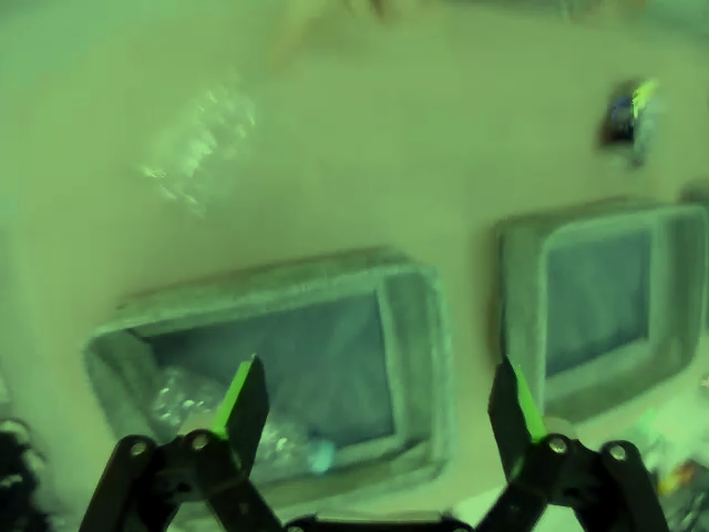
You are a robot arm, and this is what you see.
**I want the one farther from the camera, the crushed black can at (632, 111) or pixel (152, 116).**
the crushed black can at (632, 111)

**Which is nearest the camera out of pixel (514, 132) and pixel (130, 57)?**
pixel (130, 57)

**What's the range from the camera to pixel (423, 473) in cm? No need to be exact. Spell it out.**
thirty-five centimetres

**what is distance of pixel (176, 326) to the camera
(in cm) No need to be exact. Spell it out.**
thirty-three centimetres

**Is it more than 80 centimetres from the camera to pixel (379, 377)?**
nope

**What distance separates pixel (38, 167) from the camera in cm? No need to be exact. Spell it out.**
twenty-nine centimetres

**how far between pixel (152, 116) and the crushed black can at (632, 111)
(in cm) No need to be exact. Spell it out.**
fifty-one centimetres

